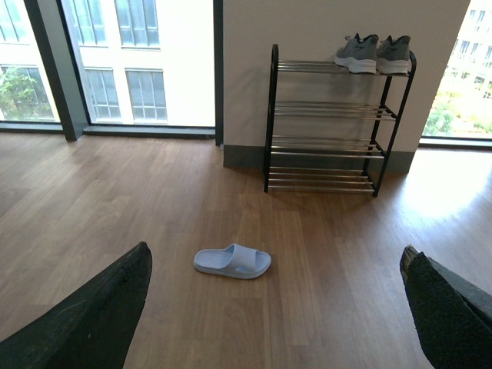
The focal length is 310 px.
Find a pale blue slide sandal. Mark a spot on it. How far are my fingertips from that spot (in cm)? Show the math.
Where the fingertips would meet: at (272, 253), depth ≈ 10.2 cm
Pale blue slide sandal: at (240, 261), depth ≈ 86.0 cm
Ahead = object depth − fingertip depth = 86.0 − 10.2 = 75.8 cm
Right of the fingertips ≈ -2.4 cm
Down from the fingertips ≈ 18.3 cm
Distance = √(ahead² + right² + down²) = √(75.8² + (-2.4)² + 18.3²) = 78.0 cm
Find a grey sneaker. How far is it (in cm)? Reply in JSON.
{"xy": [357, 55], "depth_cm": 104.5}
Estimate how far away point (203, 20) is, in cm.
164.7
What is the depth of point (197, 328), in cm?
70.9
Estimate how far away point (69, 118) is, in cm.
166.8
